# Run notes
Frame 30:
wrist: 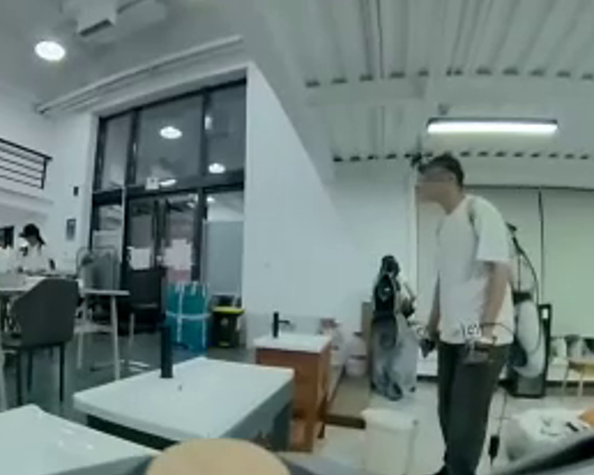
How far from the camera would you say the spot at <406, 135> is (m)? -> That's 3.90 metres.
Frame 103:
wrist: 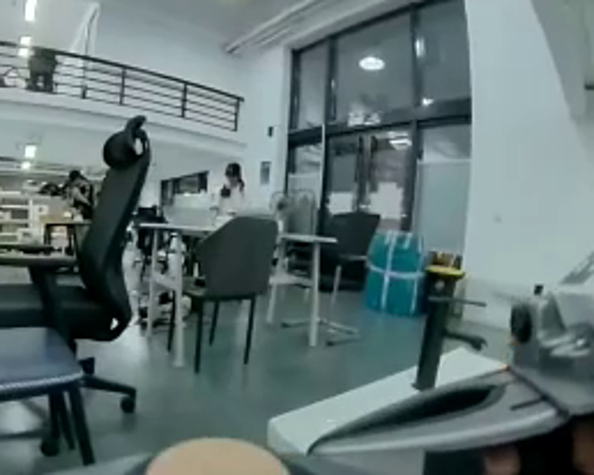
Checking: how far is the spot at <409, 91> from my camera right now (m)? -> Maybe 4.90 metres.
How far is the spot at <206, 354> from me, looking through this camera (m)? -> Roughly 1.85 metres from the viewpoint.
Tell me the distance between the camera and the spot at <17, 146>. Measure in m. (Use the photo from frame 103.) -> 3.96 metres.
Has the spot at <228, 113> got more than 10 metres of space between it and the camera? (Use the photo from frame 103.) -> No.
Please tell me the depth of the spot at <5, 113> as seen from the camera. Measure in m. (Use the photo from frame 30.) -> It's 4.64 metres away.
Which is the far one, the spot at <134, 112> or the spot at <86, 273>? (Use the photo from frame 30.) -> I think the spot at <134, 112>.
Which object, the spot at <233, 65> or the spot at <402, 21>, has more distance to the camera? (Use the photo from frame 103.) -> The spot at <233, 65> is more distant.
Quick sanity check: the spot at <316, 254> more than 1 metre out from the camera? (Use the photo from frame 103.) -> Yes.
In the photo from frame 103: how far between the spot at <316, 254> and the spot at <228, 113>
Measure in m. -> It's about 4.99 metres.
